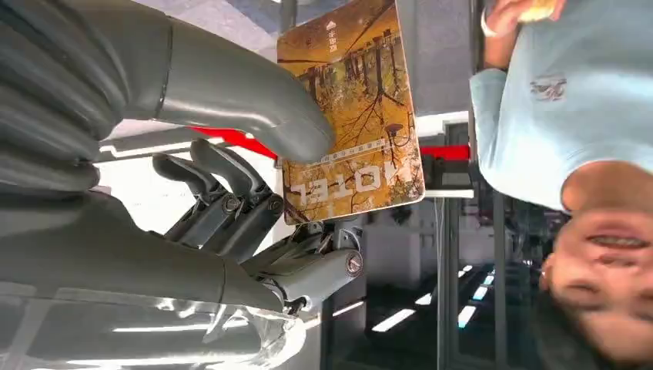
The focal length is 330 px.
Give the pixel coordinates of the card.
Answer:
(349, 116)

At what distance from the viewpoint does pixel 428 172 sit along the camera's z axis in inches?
35.24
